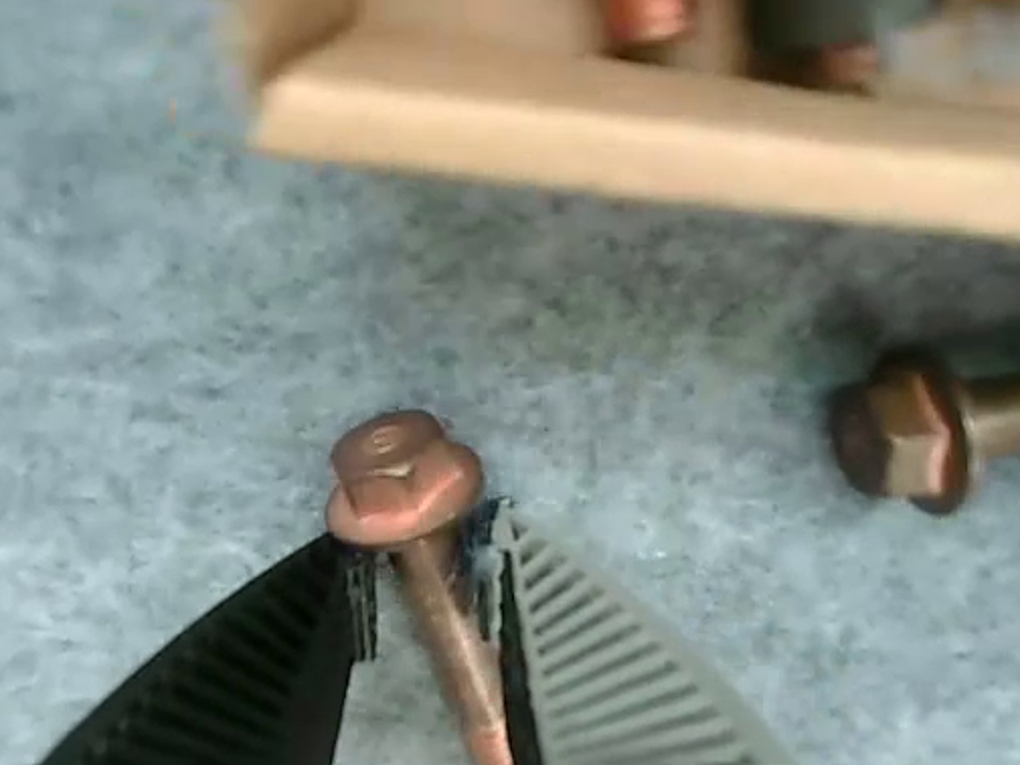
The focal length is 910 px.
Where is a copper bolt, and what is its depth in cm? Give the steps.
Position in the image: (915, 428)
Opposite edges: (936, 513), (957, 379)
Size in pixels = sqrt((957 - 936)^2 + (513 - 379)^2) = 136 px
Physical size: about 1.6 cm
Depth = focal length * physical size / size in pixels = 910 * 1.6 / 136 = 10.7 cm
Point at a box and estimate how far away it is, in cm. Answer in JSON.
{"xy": [506, 98], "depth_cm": 5.9}
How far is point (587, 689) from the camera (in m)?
0.092
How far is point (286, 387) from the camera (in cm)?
11.9
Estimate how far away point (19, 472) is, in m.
0.124
